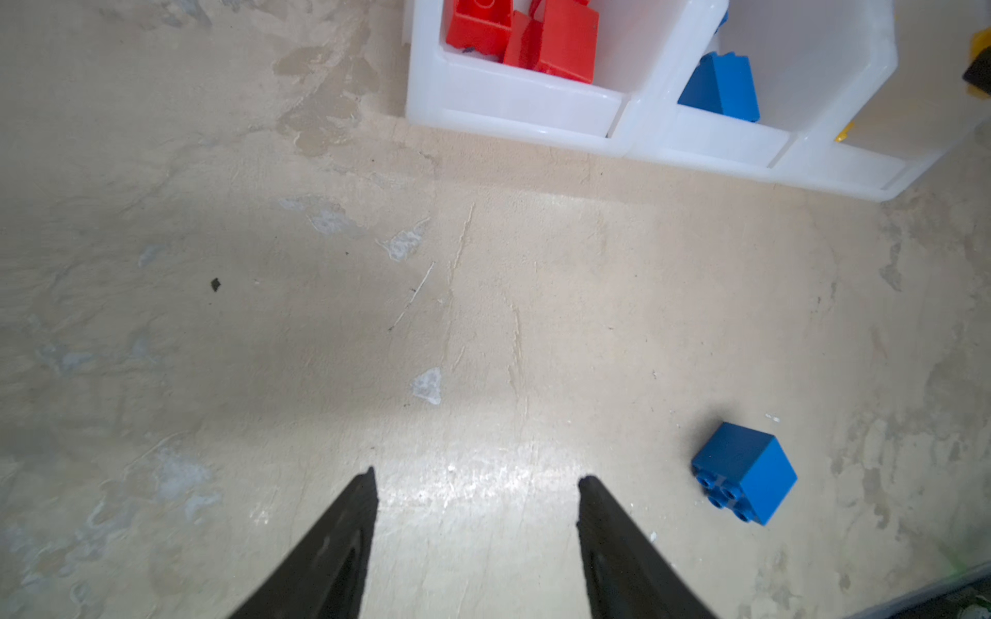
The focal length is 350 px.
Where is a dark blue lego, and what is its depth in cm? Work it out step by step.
Pixel: (741, 467)
Opposite edges: (719, 507), (769, 434)
Size in pixels = √((769 − 719)² + (507 − 434)²) = 88 px
Real size ≈ 5.2 cm
Distance = focal length × real size ÷ size in pixels = 350 × 5.2 ÷ 88 = 20.7 cm
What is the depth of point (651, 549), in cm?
6.7
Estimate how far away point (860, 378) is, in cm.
28.5
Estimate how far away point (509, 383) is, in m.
0.194
